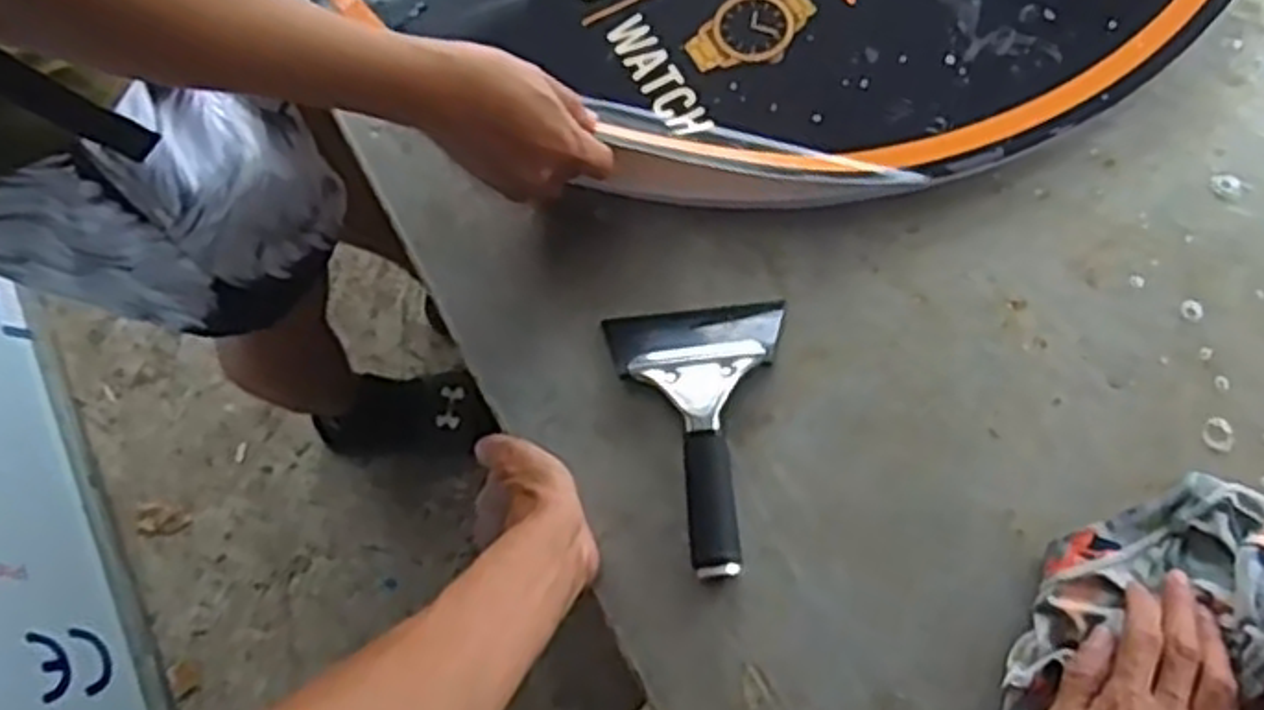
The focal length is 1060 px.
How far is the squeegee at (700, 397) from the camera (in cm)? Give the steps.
Edges: (705, 308), (705, 582)
Real size ≈ 17.5 cm
Apparent size = 582 - 308 = 274 px
Distance from the camera = focal length · real size / apparent size = 1060 · 17.5 / 274 = 67.7 cm
